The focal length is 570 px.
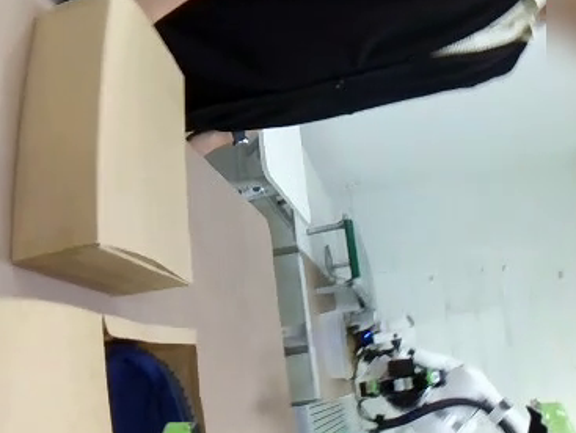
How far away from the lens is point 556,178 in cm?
318.3

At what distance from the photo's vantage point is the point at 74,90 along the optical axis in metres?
0.45

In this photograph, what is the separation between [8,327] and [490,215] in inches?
125.29

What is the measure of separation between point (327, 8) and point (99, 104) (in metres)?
0.45

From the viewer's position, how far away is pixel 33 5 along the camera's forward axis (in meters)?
0.49

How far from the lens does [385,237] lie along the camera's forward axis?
129.51 inches

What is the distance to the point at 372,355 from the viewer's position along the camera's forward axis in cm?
102.6

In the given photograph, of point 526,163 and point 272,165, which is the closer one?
point 272,165

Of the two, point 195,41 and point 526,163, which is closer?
point 195,41

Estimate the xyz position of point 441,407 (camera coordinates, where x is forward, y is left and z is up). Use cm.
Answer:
(97.8, -28.1, -34.9)

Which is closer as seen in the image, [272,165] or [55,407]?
[55,407]

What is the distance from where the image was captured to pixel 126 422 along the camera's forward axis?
430 mm

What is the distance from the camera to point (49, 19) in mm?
488

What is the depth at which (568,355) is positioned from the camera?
2.79 m

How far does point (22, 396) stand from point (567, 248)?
3.23 meters

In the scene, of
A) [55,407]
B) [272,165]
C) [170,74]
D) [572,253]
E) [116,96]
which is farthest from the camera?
[572,253]

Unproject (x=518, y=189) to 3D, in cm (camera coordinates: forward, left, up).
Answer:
(320.7, -136.8, 18.5)

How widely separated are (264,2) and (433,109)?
7.536ft

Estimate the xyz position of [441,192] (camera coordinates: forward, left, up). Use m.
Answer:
(3.310, -0.911, 0.155)

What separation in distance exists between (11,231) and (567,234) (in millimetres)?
3194

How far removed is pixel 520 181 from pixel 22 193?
322.4 centimetres

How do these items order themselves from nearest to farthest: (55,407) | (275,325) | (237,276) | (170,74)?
(55,407) < (170,74) < (237,276) < (275,325)

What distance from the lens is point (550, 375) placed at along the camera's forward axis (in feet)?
9.13
